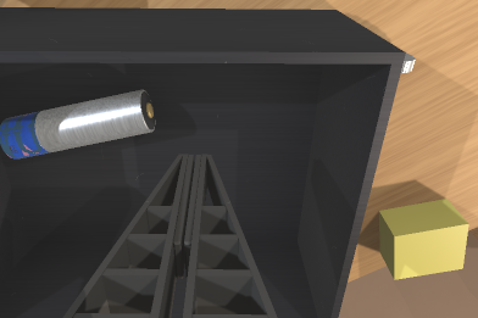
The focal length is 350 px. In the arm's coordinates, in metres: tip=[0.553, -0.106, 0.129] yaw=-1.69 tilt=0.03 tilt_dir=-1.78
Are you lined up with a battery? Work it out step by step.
Battery: at (77, 124)
Where the gripper would land: (201, 95)
Error right in the image ≈ -0.057 m
Error up in the image ≈ -0.006 m
Image right, in the arm's axes = (cos(yaw), sin(yaw)) = (cos(-1.69), sin(-1.69)) = (-0.119, -0.993)
Image up, in the arm's axes = (-sin(yaw), cos(yaw)) = (0.993, -0.119)
Move = error right * image right + error up * image up = -0.057 * (-0.119, -0.993) + (-0.006) * (0.993, -0.119) = (0.001, 0.057) m
New position = tip + move = (0.553, -0.106) + (0.001, 0.057) = (0.554, -0.049) m
Distance to move = sqrt(0.001^2 + 0.057^2) = 0.057 m
Lined up (within 0.02 m)? 0.057 >= 0.02, so no
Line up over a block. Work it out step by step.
Block: at (422, 239)
Where the gripper would land: (201, 95)
Error right in the image ≈ 0.126 m
Error up in the image ≈ -0.083 m
Image right, in the arm's axes = (cos(yaw), sin(yaw)) = (cos(-1.69), sin(-1.69)) = (-0.119, -0.993)
Image up, in the arm's axes = (-sin(yaw), cos(yaw)) = (0.993, -0.119)
Move = error right * image right + error up * image up = 0.126 * (-0.119, -0.993) + (-0.083) * (0.993, -0.119) = (-0.097, -0.115) m
New position = tip + move = (0.553, -0.106) + (-0.097, -0.115) = (0.456, -0.221) m
Distance to move = sqrt((-0.097)^2 + (-0.115)^2) = 0.150 m
Lined up before moving (within 0.02 m)? 0.150 >= 0.02, so no
